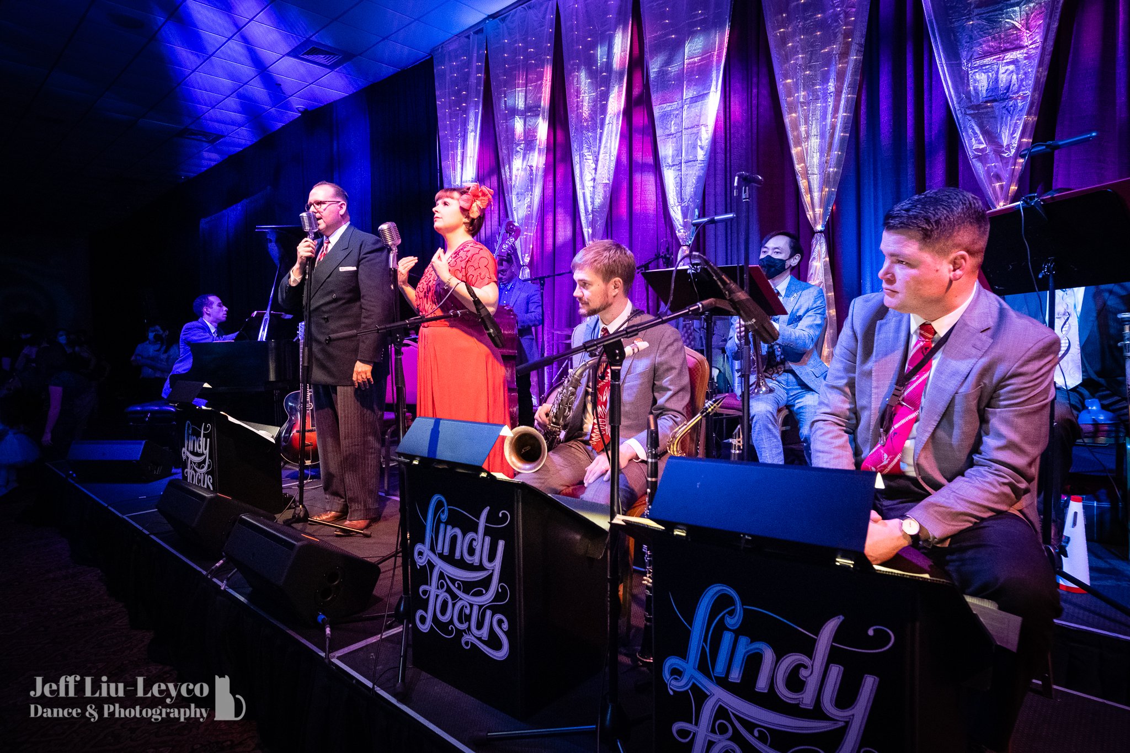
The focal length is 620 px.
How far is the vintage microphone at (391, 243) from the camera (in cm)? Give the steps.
Edges: (381, 223), (397, 266)
True size across the line of sight ≈ 22.4 cm
Size in the image = sqrt((397 - 381)^2 + (266 - 223)^2) = 46 px
Depth = focal length * true size / size in the image = 620 * 22.4 / 46 = 301.9 cm
